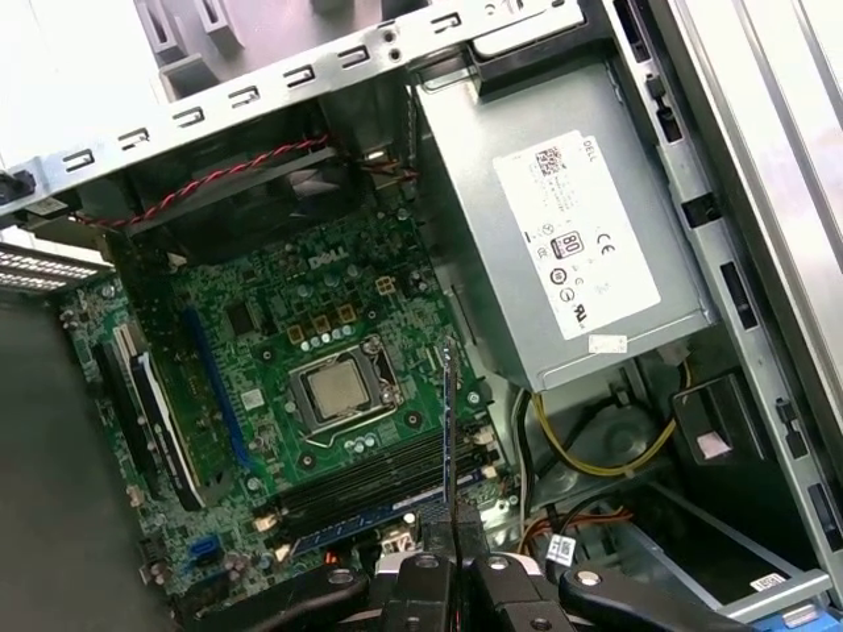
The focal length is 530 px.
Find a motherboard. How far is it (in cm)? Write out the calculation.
Position in the image: (265, 382)
Endpoints: (109, 442), (457, 332)
Size in the image = √((457 − 109)² + (442 − 332)²) = 365 px
True size ≈ 24.3 cm
Distance from the camera = focal length × true size / size in the image = 530 × 24.3 / 365 = 35.3 cm
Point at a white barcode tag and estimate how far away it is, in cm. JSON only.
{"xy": [560, 552], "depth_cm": 26.8}
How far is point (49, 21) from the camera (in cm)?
35.9
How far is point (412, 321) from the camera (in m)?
0.350
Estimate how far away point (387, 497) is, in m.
0.341
